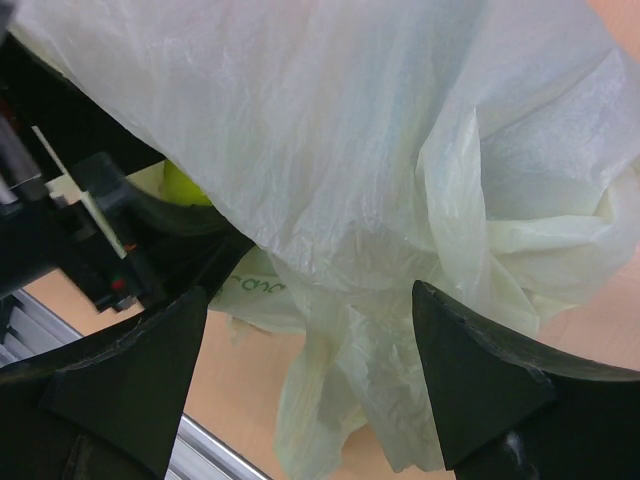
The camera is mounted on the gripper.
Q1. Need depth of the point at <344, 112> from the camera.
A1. 15.9 cm.

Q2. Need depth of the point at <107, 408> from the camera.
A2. 8.1 cm.

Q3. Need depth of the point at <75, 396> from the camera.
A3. 7.1 cm.

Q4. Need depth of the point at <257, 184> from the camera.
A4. 15.3 cm.

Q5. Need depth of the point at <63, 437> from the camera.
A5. 6.8 cm.

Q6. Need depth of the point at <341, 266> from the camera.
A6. 15.6 cm.

